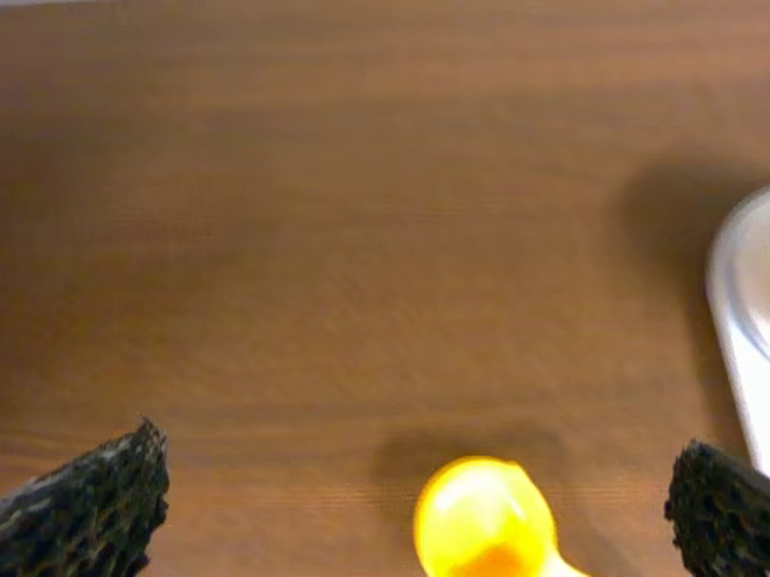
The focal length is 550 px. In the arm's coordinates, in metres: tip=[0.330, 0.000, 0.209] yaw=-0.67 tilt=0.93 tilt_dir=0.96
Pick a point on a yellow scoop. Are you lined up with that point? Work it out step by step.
Yellow scoop: at (485, 520)
Spot straight below the gripper: (453, 521)
Offset right in the image ≈ 0.016 m
Offset up in the image ≈ 0.001 m
Image right, in the arm's axes = (cos(yaw), sin(yaw)) = (cos(-0.67), sin(-0.67)) = (0.784, -0.621)
Image up, in the arm's axes = (-sin(yaw), cos(yaw)) = (0.621, 0.784)
Move = offset right × image right + offset up × image up = 0.016 × (0.784, -0.621) + 0.001 × (0.621, 0.784) = (0.013, -0.009) m
New position = tip + move = (0.330, 0.000) + (0.013, -0.009) = (0.343, -0.009) m
Length of the move = √(0.013² + (-0.009)²) = 0.016 m
Lined up (within 0.02 m)? 0.016 < 0.02, so yes
